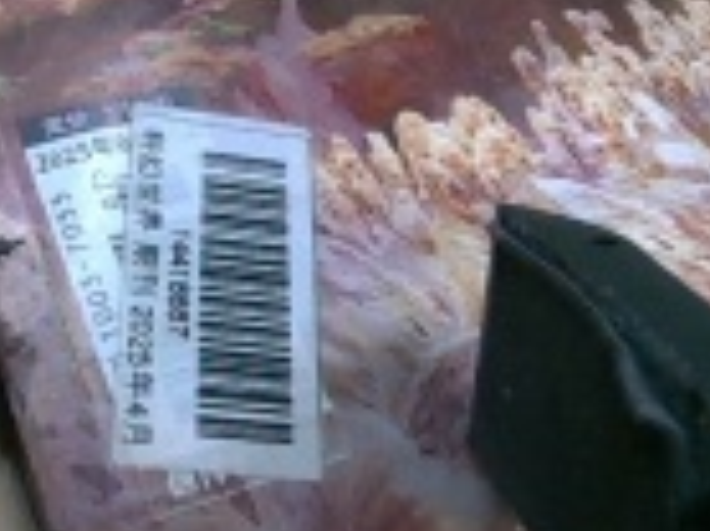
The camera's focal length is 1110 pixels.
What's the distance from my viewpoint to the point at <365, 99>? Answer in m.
0.115 m
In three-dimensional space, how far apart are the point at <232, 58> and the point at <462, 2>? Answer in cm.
3.2 cm
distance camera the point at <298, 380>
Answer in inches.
3.8 in
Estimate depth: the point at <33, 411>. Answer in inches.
3.5 in
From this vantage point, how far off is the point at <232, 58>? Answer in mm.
111 mm
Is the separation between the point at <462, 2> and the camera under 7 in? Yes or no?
yes
